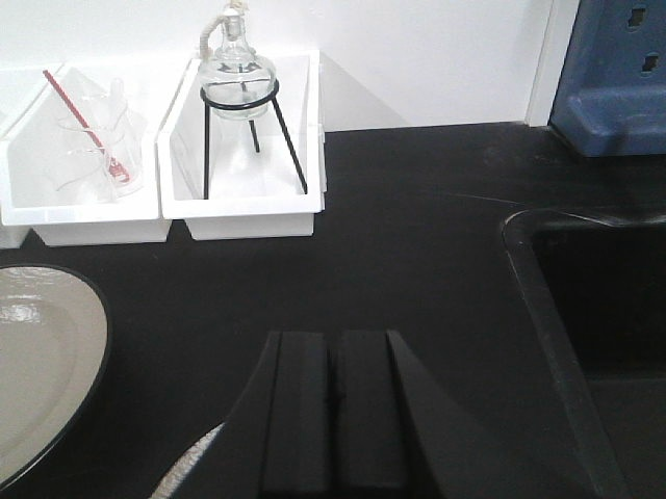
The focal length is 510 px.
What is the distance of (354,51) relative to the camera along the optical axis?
2.082ft

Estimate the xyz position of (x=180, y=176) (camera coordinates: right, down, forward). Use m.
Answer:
(-0.153, -0.059, 0.521)

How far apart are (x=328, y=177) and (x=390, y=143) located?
0.344 ft

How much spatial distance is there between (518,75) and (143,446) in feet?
1.91

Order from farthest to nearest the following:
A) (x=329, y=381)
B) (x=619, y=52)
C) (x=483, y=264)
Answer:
(x=619, y=52) > (x=483, y=264) > (x=329, y=381)

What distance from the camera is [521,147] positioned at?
0.65 meters

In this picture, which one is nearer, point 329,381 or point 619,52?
point 329,381

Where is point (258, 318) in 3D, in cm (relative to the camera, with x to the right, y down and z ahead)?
(-6.8, 7.7, 47.4)

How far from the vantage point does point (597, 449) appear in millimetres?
370

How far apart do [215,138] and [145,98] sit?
0.362ft

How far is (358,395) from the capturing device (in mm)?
94

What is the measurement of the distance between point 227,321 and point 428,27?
1.352 ft

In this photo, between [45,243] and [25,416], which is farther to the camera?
[45,243]

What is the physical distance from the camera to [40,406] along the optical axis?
1.193 ft

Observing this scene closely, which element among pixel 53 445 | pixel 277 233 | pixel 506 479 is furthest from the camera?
pixel 277 233

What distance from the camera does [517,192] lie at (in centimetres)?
58.5

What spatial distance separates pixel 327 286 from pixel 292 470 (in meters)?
0.43

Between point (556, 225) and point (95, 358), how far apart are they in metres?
0.45

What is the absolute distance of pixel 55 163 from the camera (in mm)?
565

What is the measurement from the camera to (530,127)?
26.82 inches

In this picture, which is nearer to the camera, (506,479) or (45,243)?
(506,479)

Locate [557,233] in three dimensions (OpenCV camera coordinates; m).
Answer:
(0.235, -0.001, 0.545)

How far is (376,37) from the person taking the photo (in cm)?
62.4
